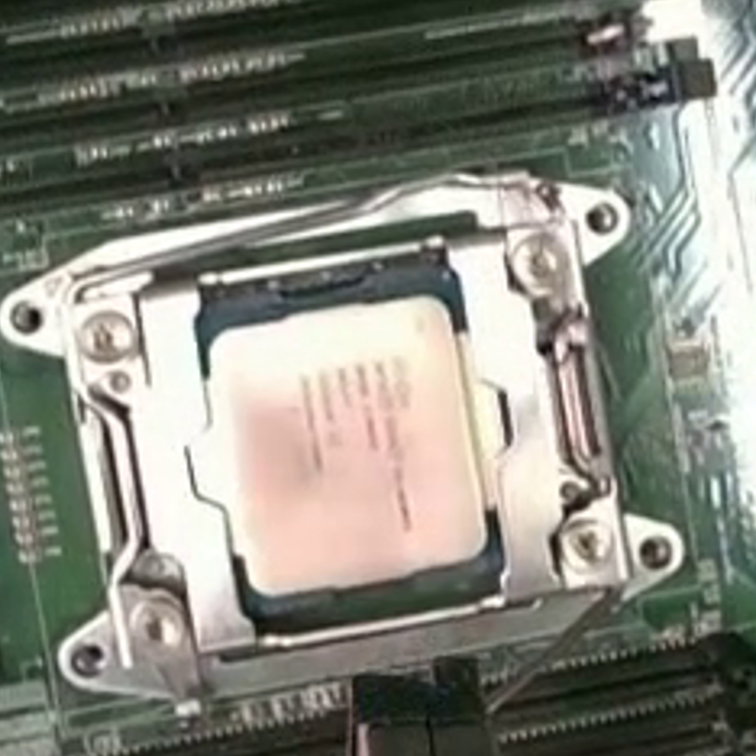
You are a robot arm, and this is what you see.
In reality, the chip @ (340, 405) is 3.8 cm wide.
